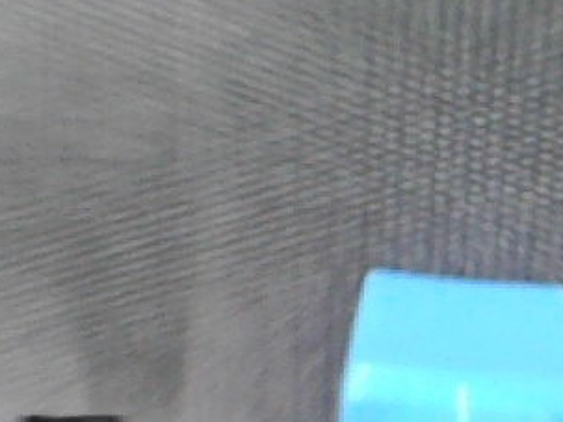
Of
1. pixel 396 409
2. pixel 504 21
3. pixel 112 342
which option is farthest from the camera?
pixel 112 342

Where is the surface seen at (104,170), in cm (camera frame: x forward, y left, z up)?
(13.0, 2.4, 0.5)

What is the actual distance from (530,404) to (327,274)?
0.137 feet

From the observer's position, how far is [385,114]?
0.404 ft

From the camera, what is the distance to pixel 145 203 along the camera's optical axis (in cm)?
13.1

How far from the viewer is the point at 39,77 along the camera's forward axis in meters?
0.128

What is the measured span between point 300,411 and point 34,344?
0.129 feet

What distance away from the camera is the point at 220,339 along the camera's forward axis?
134mm

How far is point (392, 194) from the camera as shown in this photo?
0.126m

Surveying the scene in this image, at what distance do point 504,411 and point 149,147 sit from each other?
61 millimetres

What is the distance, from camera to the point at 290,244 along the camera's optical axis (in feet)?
0.425

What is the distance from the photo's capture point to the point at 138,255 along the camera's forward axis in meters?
0.134

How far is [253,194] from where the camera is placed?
128 millimetres

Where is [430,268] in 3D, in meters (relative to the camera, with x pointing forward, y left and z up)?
(0.127, -0.021, -0.008)

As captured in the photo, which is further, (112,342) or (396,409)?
(112,342)

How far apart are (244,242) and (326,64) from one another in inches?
1.08

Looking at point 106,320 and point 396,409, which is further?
point 106,320

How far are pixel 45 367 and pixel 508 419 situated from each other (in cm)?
7.3

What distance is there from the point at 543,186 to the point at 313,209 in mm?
32

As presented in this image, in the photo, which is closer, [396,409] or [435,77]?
[396,409]

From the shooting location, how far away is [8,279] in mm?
138

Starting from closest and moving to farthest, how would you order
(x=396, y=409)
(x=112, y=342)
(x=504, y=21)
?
(x=396, y=409) < (x=504, y=21) < (x=112, y=342)

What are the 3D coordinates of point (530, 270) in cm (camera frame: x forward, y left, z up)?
(12.5, -3.4, -0.8)
